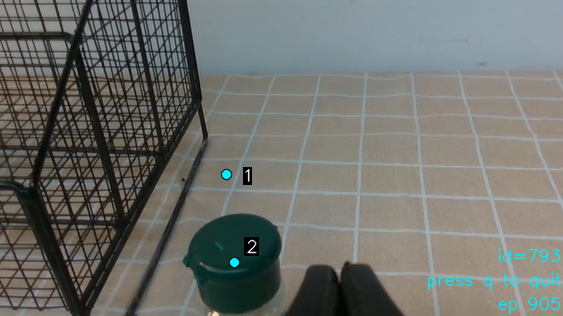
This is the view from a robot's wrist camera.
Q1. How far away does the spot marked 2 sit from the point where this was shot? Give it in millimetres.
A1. 214

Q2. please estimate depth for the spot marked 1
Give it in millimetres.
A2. 444

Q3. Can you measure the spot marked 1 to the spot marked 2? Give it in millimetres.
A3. 233

